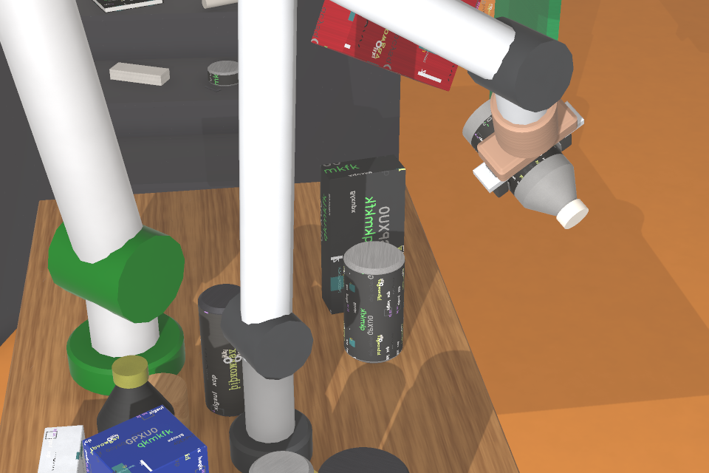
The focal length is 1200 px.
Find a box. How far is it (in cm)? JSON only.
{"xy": [357, 214], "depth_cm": 134.9}
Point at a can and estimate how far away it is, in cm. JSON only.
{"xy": [219, 354], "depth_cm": 119.7}
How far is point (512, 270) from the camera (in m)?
2.945
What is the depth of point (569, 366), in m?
2.598
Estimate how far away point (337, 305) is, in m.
1.401
